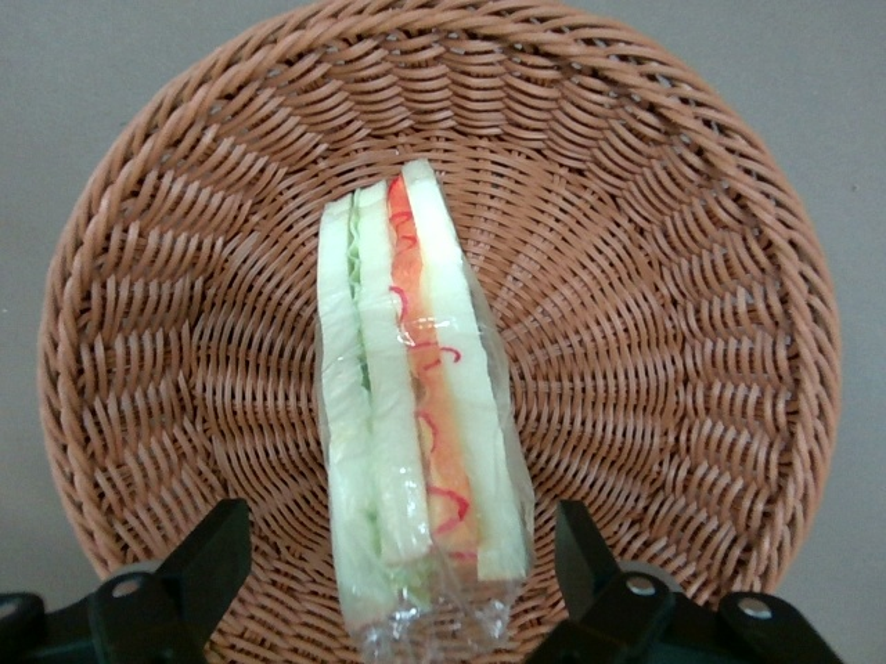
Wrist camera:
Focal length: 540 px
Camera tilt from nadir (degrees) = 9
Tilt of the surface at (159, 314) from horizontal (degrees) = 61
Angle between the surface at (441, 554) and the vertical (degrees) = 79
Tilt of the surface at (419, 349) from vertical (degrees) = 54
